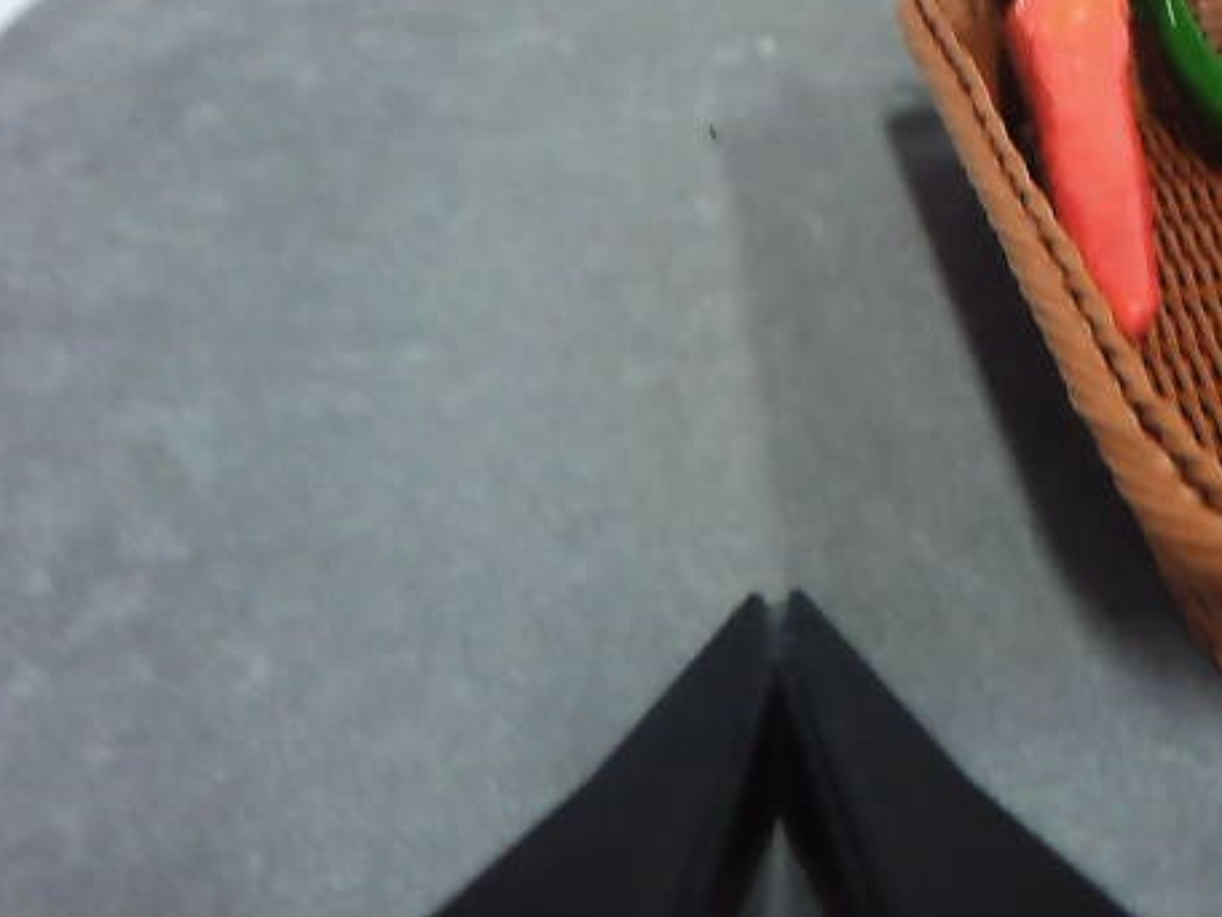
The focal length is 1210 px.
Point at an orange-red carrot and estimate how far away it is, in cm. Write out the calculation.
Pixel: (1070, 44)
Opposite edges: (1041, 153), (1140, 141)
Size in the image = sqrt((1140 - 1041)^2 + (153 - 141)^2) = 100 px
Actual size ≈ 2.8 cm
Depth = focal length * actual size / size in the image = 1210 * 2.8 / 100 = 33.9 cm
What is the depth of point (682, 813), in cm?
8.1
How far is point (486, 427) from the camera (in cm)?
33.3
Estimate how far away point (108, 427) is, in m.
0.344
